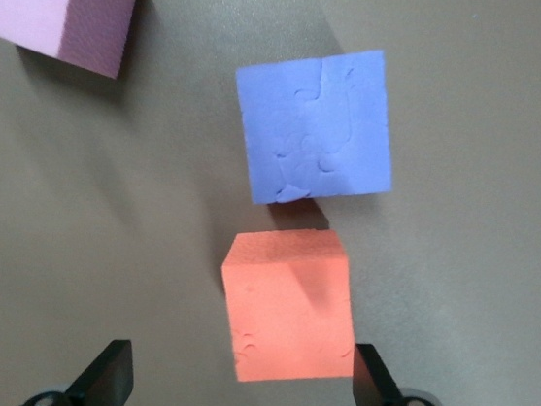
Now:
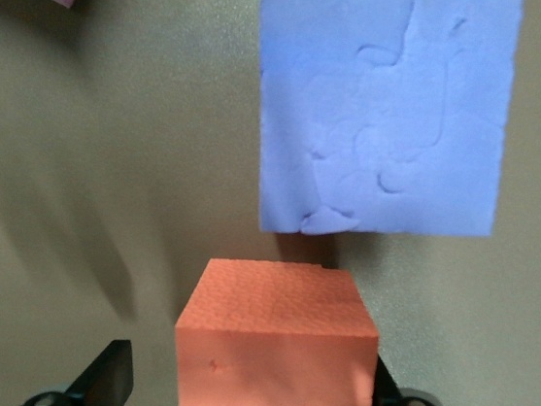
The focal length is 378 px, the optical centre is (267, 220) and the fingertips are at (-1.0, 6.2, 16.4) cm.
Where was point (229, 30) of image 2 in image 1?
[222, 78]
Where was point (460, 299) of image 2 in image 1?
[411, 243]
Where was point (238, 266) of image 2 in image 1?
[257, 235]
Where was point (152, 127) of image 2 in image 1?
[178, 149]
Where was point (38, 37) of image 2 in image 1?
[96, 100]
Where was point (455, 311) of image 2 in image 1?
[408, 252]
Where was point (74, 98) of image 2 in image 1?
[123, 136]
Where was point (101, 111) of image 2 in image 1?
[142, 142]
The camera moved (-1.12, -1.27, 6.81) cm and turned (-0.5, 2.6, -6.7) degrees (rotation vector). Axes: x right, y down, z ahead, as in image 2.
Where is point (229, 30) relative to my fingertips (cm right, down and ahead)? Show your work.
Match in image 1: (222, 78)
Lens distortion: small
Without the rotation = (222, 78) rotated by (0.5, -2.6, 6.7) degrees = (222, 68)
Shift in y = 68 - 30 = 38 px
Pixels from centre = 68 - 220 = -152 px
Depth = (focal length * move down - pixels from centre * move ahead) / shift = (378 * (-1.27) - (-152) * 6.81) / 38 = (-480.06 - (-1035.12)) / 38 = 555.06 / 38 = 14.6 cm
Right of the camera = (x - centre x) * depth / focal length = (229 - 267) * 14.6 / 378 = -1.5 cm
Down from the camera = (y - centre y) * depth / focal length = (30 - 220) * 14.6 / 378 = -7.3 cm
From the fingertips = (right, down, depth) - fingertips = (-1.5, -7.3, 14.6) - (-1.0, 6.2, 16.4) = (-0.5, -13.5, -1.8) cm
Between the fingers? no
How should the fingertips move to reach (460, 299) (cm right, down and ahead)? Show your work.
Match in image 1: (411, 243)
Lens distortion: small
Without the rotation = (411, 243) rotated by (0.5, -2.6, 6.7) degrees = (388, 255)
Shift in x = 388 - 460 = -72 px
Pixels from centre = 388 - 267 = 121 px
Depth = (focal length * move right - pixels from centre * move ahead) / shift = (378 * (-1.12) - 121 * 6.81) / (-72) = (-423.36 - 824.01) / (-72) = -1247.37 / (-72) = 17.3 cm
Right of the camera = (x - centre x) * depth / focal length = (460 - 267) * 17.3 / 378 = 8.8 cm
Down from the camera = (y - centre y) * depth / focal length = (299 - 220) * 17.3 / 378 = 3.6 cm
From the fingertips = (right, down, depth) - fingertips = (8.8, 3.6, 17.3) - (-1.0, 6.2, 16.4) = (9.8, -2.6, 0.9) cm
Between the fingers? no
